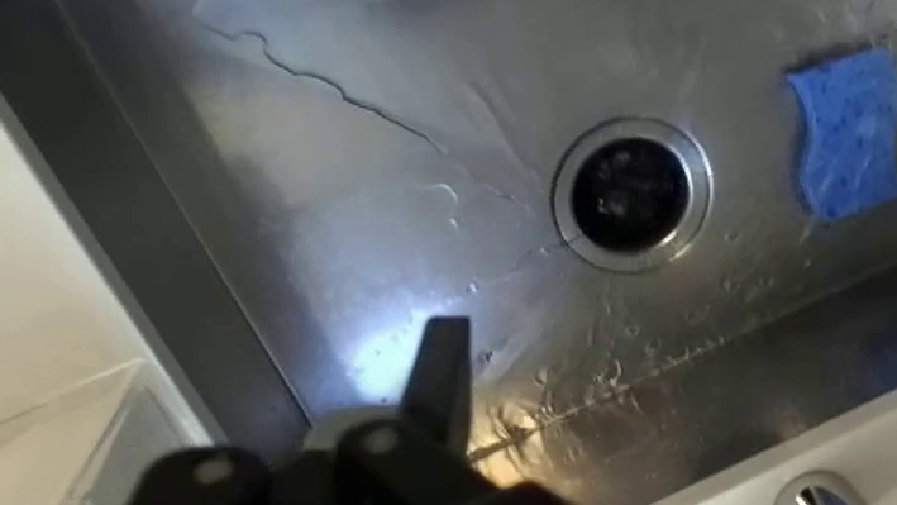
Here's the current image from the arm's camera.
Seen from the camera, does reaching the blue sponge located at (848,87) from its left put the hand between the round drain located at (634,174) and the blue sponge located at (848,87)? yes
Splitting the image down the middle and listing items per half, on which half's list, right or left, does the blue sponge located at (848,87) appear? right
